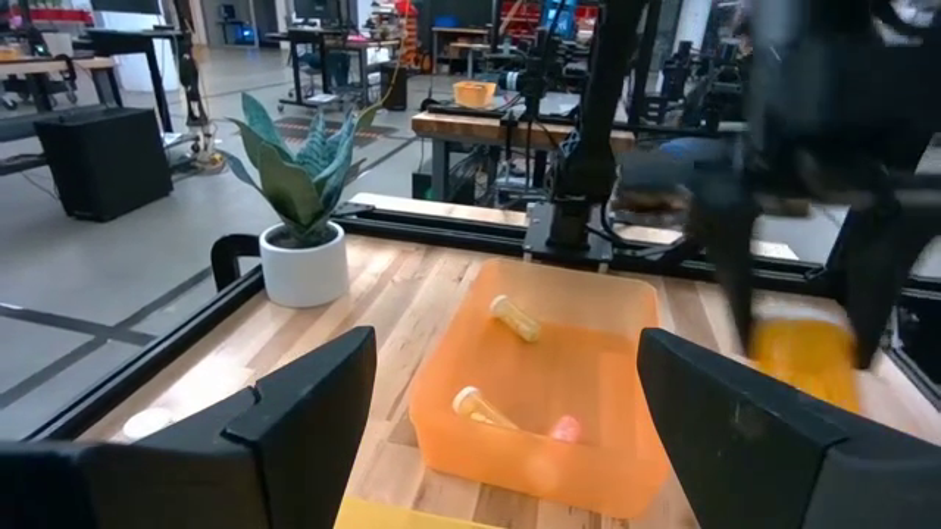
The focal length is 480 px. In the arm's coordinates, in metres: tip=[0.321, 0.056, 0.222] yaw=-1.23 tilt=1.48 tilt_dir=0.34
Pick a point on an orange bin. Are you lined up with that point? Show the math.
Orange bin: at (566, 375)
Where the gripper would land if lowered straight down: below the image
Error right in the image ≈ 0.094 m
Error up in the image ≈ 0.306 m
Image right, in the arm's axes = (cos(yaw), sin(yaw)) = (cos(-1.23), sin(-1.23)) = (0.334, -0.942)
Image up, in the arm's axes = (-sin(yaw), cos(yaw)) = (0.942, 0.334)
Move = error right × image right + error up × image up = 0.094 × (0.334, -0.942) + 0.306 × (0.942, 0.334) = (0.320, 0.014) m
Target = tip + move = (0.321, 0.056) + (0.320, 0.014) = (0.641, 0.070) m
Length of the move = √(0.320² + 0.014²) = 0.320 m
Lined up (within 0.02 m)? 0.320 ≥ 0.02, so no
